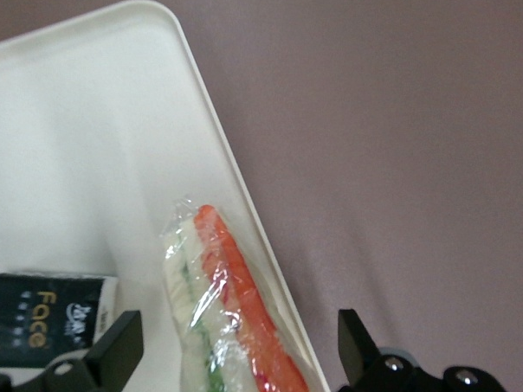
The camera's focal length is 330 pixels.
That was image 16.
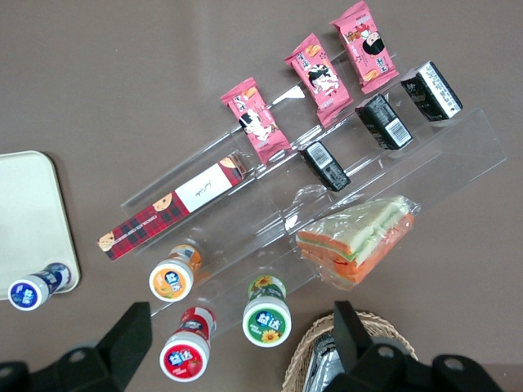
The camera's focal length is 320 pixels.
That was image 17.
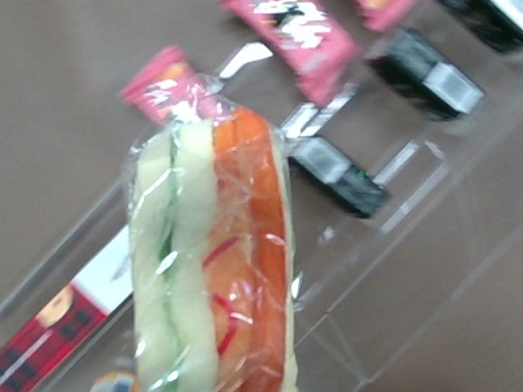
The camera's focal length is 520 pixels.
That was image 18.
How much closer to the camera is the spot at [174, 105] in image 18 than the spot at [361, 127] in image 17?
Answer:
11.0 cm
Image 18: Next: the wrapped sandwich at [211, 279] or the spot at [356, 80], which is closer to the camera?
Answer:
the wrapped sandwich at [211, 279]
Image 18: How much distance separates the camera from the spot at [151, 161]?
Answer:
15.1 cm
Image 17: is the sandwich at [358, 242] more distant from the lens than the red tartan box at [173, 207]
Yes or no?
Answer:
no
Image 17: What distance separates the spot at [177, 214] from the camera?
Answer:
45.5 cm
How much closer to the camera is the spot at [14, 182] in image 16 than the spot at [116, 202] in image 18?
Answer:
25.4 cm
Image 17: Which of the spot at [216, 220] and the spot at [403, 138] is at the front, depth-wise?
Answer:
the spot at [403, 138]
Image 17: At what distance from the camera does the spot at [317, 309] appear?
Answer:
59.5 cm
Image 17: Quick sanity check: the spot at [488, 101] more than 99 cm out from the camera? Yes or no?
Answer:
no
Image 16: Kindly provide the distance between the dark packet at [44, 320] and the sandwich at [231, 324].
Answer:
11.2 cm
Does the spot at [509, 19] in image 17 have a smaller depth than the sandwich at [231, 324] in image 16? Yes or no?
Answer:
no
